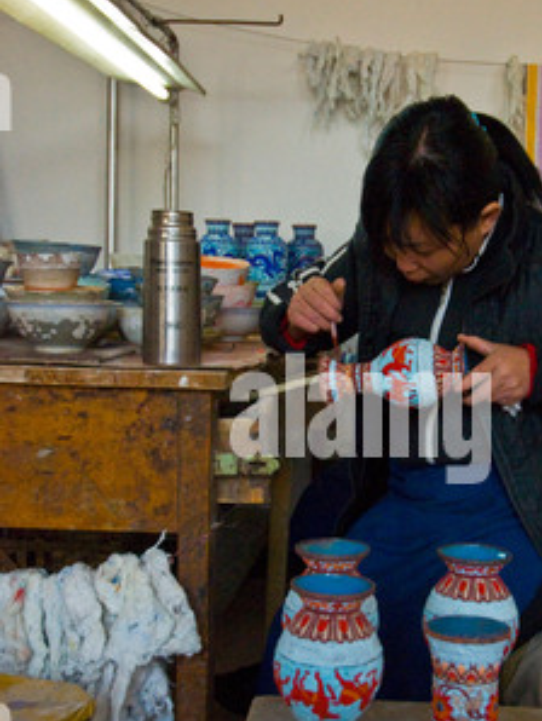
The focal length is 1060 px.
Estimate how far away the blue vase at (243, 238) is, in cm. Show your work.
Edge pixels: (243, 222), (242, 259)
True size: about 11.7 cm
Apparent size = sqrt((243 - 242)^2 + (259 - 222)^2) = 37 px
Distance = focal length * true size / apparent size = 1060 * 11.7 / 37 = 335.2 cm
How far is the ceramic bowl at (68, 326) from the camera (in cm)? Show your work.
Edge pixels: (9, 319), (115, 322)
True size: about 17.5 cm
Apparent size = sqrt((115 - 9)^2 + (322 - 319)^2) = 106 px
Distance = focal length * true size / apparent size = 1060 * 17.5 / 106 = 175.0 cm
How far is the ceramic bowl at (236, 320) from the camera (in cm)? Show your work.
Edge pixels: (217, 322), (258, 322)
True size: about 9.5 cm
Apparent size = 258 - 217 = 41 px
Distance = focal length * true size / apparent size = 1060 * 9.5 / 41 = 245.6 cm
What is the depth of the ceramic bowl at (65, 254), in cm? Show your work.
Edge pixels: (10, 246), (99, 256)
True size: about 16.8 cm
Apparent size = sqrt((99 - 10)^2 + (256 - 246)^2) = 90 px
Distance = focal length * true size / apparent size = 1060 * 16.8 / 90 = 197.9 cm
